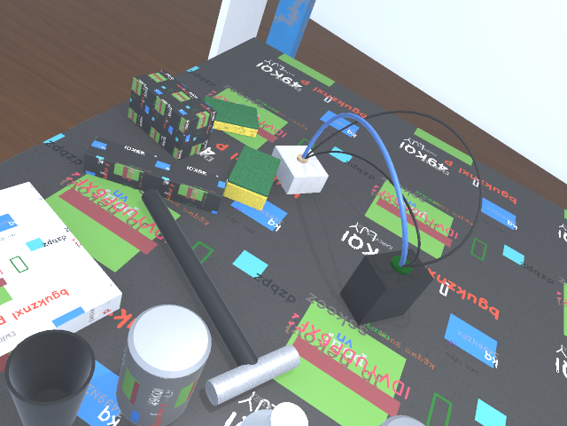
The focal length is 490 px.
pixel x=155, y=214 to the box at x=171, y=114 straight line - 6.9 inches
pixel x=192, y=375 depth estimate - 16.9 inches
sensor-to-pixel x=104, y=98 distance - 93.9 inches
